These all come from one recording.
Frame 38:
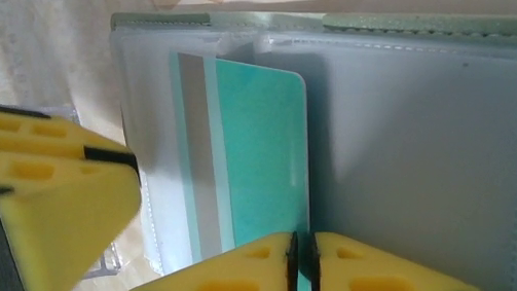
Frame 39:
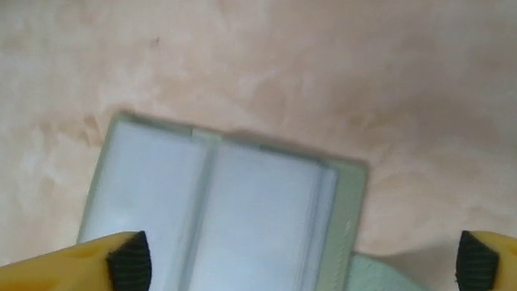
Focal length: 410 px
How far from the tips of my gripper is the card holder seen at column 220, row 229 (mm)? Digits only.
129

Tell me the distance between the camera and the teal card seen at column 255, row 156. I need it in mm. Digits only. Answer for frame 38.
101

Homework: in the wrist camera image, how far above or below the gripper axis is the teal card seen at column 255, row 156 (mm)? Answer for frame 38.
15 up

